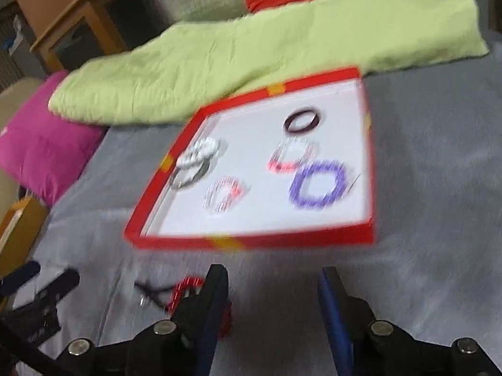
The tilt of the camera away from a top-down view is 52 deg.
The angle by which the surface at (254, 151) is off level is 2 deg.
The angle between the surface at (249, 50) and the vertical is 63 deg.
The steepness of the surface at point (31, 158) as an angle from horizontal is 39 deg.
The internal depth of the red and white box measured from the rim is 22mm.
